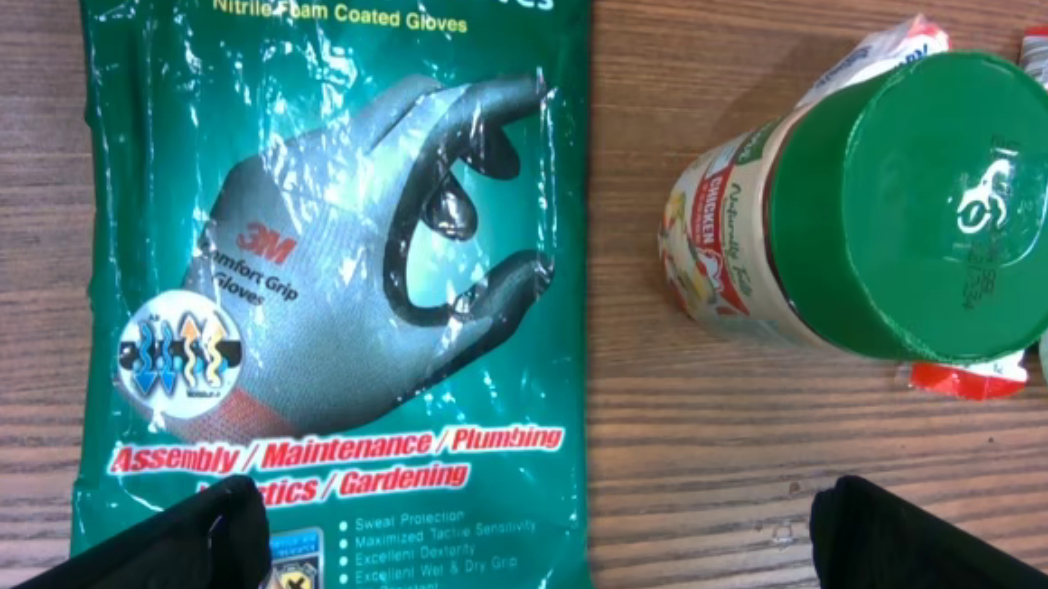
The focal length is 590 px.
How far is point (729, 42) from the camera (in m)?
0.20
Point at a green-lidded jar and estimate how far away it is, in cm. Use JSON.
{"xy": [886, 215], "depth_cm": 11.7}
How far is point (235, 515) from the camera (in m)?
0.09
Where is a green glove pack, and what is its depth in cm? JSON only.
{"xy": [336, 114], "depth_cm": 15.5}
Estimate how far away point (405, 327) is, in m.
0.16
